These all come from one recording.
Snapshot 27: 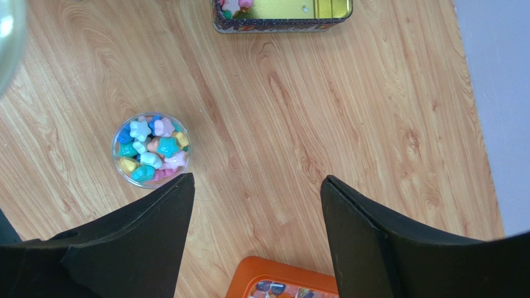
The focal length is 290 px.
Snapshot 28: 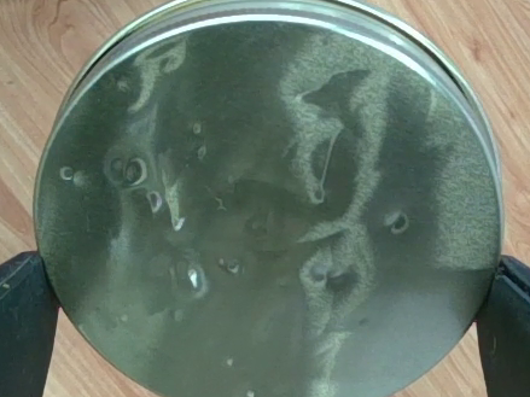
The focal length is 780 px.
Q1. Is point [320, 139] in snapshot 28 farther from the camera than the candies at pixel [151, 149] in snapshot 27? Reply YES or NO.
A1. NO.

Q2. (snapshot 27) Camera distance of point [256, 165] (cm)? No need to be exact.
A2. Approx. 41 cm.

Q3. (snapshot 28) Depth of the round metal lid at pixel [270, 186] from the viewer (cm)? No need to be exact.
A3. Approx. 13 cm.

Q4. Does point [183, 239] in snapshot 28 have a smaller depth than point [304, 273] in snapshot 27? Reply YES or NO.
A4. YES.

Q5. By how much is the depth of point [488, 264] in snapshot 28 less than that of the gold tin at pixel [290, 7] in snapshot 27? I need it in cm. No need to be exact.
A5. 26 cm.

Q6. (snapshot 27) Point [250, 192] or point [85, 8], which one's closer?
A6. Point [85, 8].

